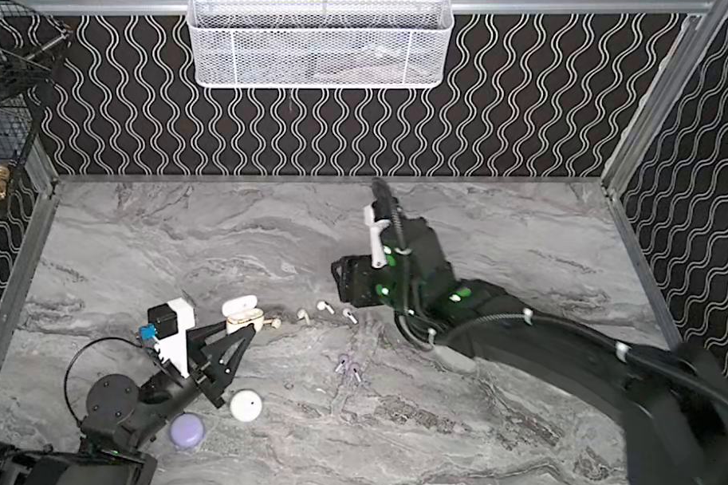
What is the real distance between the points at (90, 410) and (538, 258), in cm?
83.2
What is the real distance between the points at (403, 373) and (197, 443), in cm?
33.8
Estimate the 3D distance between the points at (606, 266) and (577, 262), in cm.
5.1
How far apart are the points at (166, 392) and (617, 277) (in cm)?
83.7
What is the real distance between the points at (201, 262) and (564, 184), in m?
0.76
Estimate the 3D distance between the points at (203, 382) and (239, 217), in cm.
50.6
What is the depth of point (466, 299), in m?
0.67
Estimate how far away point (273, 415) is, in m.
0.92
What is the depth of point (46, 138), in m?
1.19
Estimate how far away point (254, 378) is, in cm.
95.7
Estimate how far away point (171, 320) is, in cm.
68.6
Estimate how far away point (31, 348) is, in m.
0.99
